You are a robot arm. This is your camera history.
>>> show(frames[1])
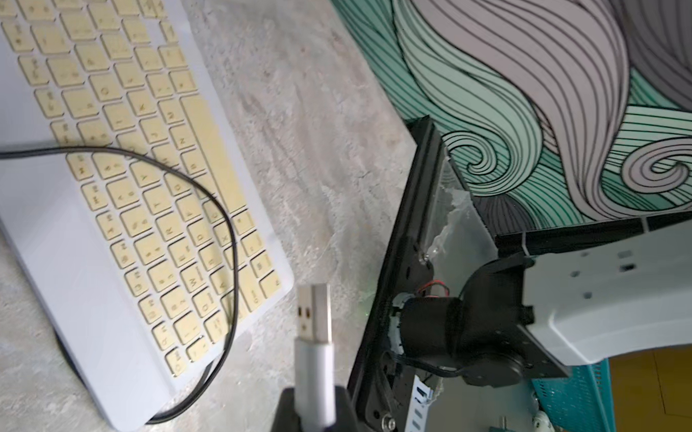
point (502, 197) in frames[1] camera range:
24.8 inches.
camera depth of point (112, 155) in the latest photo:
7.3 inches.
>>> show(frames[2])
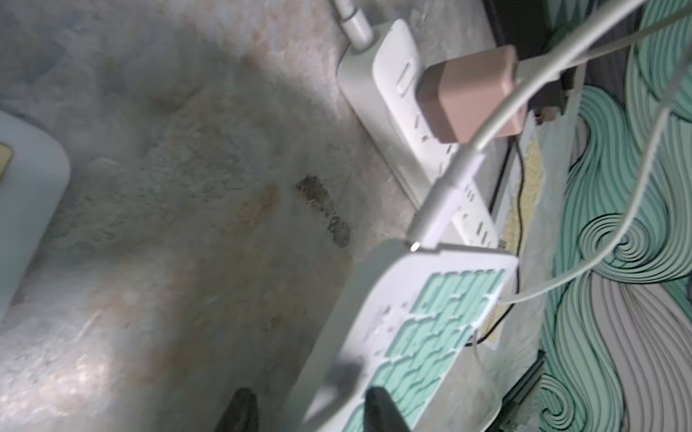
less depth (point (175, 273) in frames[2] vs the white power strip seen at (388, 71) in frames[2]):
Point (175, 273) in frames[2].
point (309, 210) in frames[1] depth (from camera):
12.3 inches.
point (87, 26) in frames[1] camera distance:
7.3 inches.
